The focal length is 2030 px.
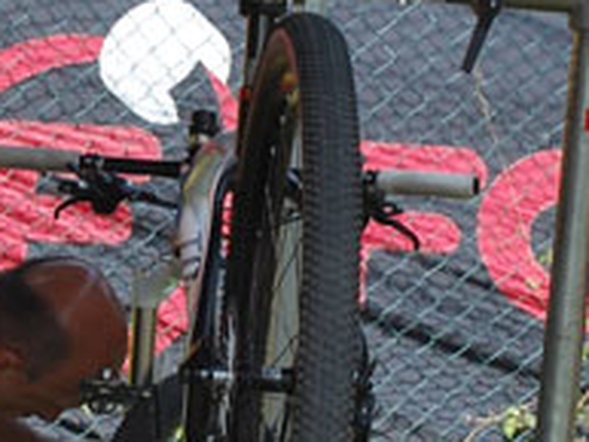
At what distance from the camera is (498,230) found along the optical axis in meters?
6.35

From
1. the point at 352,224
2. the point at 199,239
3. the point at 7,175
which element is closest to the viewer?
the point at 352,224

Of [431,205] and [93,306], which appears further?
[431,205]

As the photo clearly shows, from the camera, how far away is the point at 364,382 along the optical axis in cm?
265

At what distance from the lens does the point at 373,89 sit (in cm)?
625

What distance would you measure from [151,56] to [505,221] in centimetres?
122

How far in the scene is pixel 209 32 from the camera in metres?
6.10

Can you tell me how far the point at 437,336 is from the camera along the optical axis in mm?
6338

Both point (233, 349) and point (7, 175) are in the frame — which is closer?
point (233, 349)

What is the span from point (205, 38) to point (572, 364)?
3750 mm

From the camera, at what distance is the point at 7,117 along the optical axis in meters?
6.00

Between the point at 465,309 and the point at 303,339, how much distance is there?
4042mm

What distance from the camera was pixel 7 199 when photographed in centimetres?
599

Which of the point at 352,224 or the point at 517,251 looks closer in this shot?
the point at 352,224

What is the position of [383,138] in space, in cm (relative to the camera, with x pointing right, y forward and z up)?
(27, 625, 25)

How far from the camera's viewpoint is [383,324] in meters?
6.32

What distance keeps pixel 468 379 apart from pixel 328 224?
161 inches

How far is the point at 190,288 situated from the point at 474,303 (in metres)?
3.44

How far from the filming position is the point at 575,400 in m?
2.47

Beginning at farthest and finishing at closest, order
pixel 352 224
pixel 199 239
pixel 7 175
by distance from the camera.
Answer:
pixel 7 175, pixel 199 239, pixel 352 224

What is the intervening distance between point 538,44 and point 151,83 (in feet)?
4.00

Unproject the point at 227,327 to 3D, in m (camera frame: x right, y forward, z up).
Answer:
(-0.10, 3.04, -0.16)

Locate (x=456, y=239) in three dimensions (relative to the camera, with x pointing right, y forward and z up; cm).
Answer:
(50, 632, -6)
